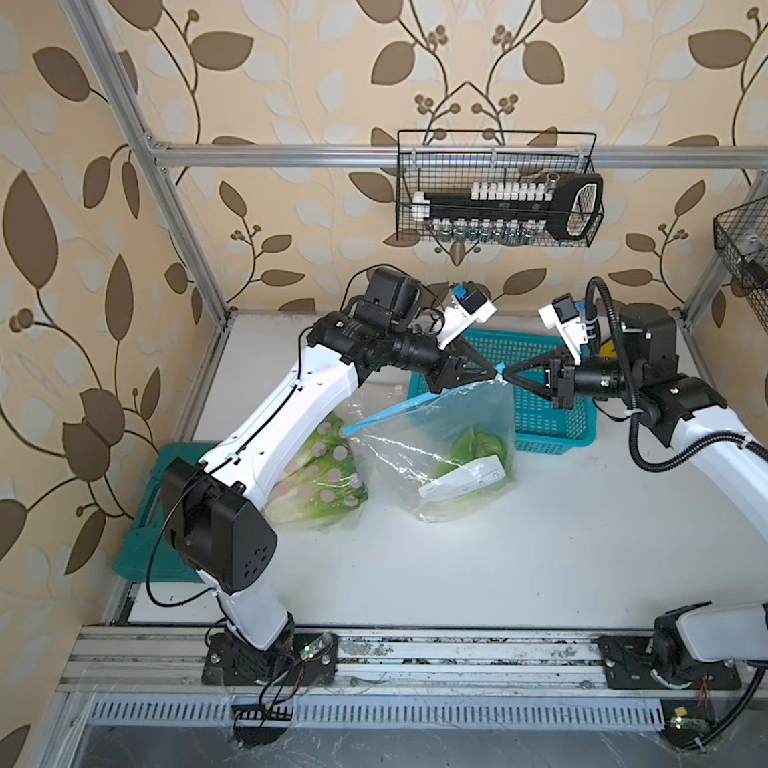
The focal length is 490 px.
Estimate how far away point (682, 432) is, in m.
0.549
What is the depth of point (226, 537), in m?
0.440
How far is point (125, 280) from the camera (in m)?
0.910
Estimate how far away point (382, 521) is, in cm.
91.0
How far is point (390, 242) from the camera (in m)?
1.115
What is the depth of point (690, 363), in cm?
113.1
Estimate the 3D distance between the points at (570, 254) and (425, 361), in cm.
63.0
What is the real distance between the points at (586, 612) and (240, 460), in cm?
63.2
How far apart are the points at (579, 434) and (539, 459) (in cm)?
9.1
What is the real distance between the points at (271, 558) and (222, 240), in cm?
82.3
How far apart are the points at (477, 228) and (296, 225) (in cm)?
41.9
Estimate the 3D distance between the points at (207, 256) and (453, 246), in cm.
57.4
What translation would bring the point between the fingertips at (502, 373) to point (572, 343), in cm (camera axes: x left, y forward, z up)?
-8.6, -5.5, 4.3
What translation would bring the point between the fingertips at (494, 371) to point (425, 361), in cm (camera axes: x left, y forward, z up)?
10.1, -6.2, 1.4
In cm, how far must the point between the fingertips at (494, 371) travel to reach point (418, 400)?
12.4
